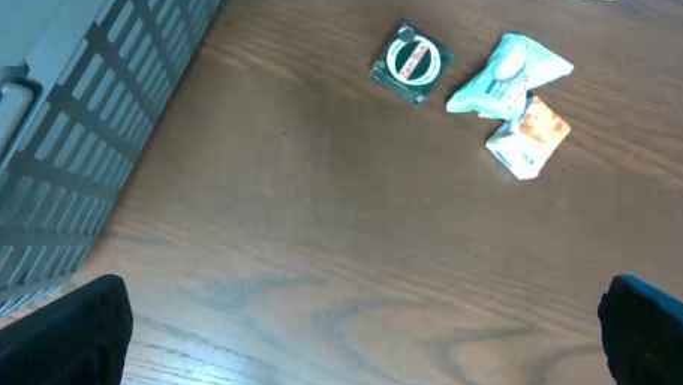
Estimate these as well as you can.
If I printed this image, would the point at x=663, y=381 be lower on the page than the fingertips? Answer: Yes.
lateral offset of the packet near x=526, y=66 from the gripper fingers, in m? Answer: It comes to 0.168 meters to the right.
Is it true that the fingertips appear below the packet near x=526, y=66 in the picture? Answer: Yes.
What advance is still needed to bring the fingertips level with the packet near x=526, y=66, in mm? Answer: The packet near x=526, y=66: 403 millimeters.
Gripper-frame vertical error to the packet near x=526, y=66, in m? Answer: Move the gripper 0.085 meters down.
